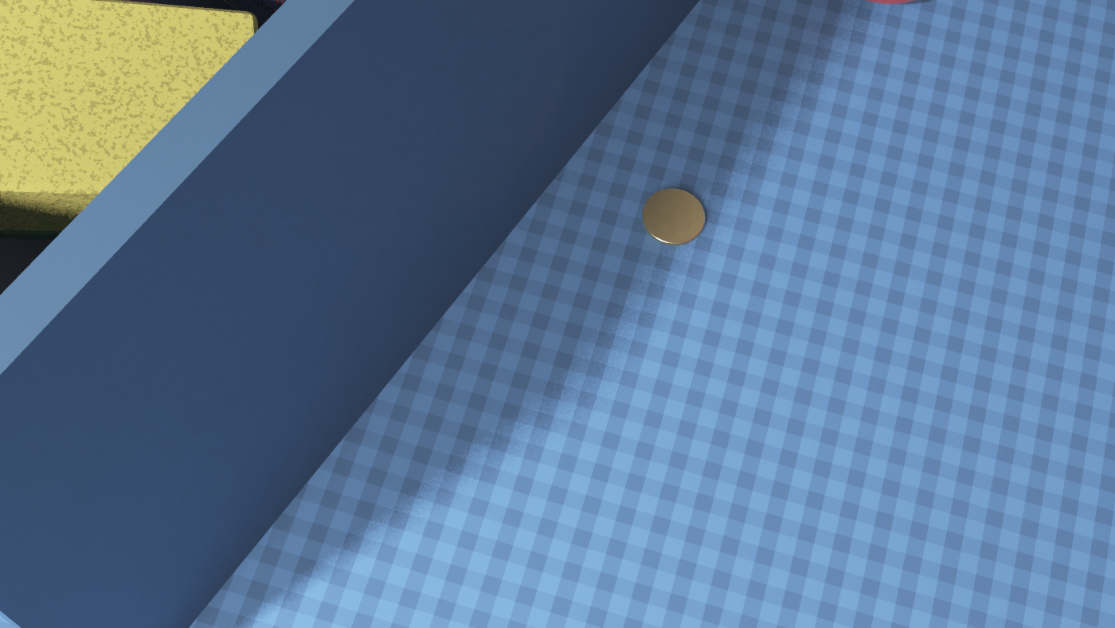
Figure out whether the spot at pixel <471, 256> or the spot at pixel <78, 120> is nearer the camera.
The spot at pixel <78, 120> is the nearer one.
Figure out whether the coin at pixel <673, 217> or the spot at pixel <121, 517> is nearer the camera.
The spot at pixel <121, 517> is the nearer one.
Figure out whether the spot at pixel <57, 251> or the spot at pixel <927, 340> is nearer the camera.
The spot at pixel <57, 251> is the nearer one.
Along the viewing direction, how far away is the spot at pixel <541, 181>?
It's roughly 57.5cm from the lens.
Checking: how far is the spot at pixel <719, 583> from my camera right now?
It's about 52.1cm away.
